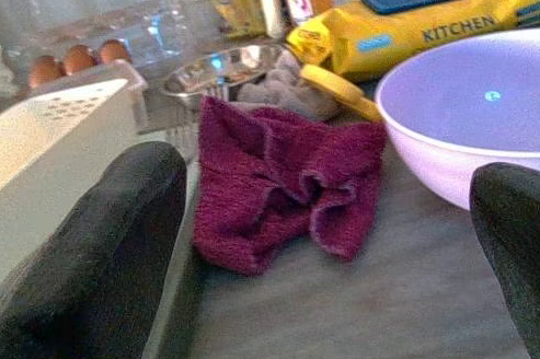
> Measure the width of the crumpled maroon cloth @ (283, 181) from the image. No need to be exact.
approximately 10 cm
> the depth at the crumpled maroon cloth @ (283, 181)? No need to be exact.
approximately 24 cm
